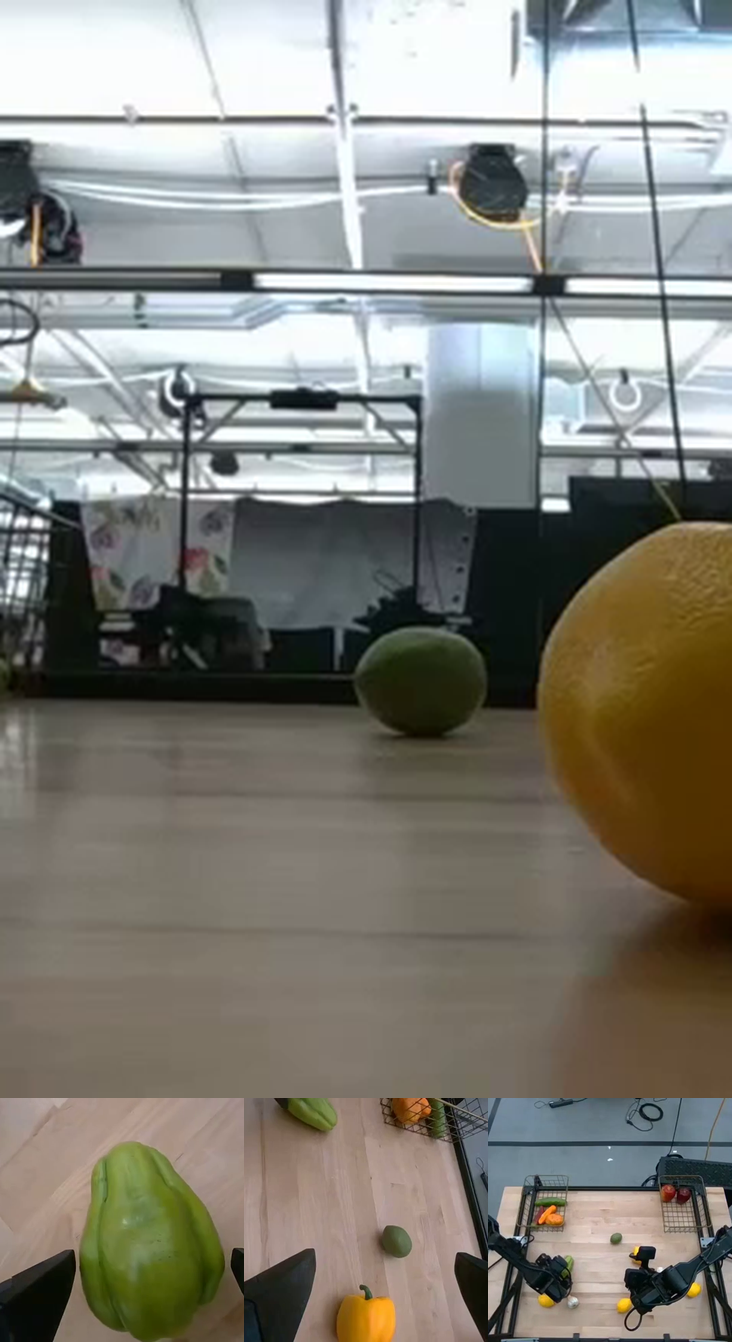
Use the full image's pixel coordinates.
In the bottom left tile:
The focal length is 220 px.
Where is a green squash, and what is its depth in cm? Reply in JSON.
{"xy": [147, 1243], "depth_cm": 8.9}
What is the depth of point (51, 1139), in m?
0.164
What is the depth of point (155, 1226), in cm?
9.1
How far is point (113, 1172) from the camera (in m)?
0.109
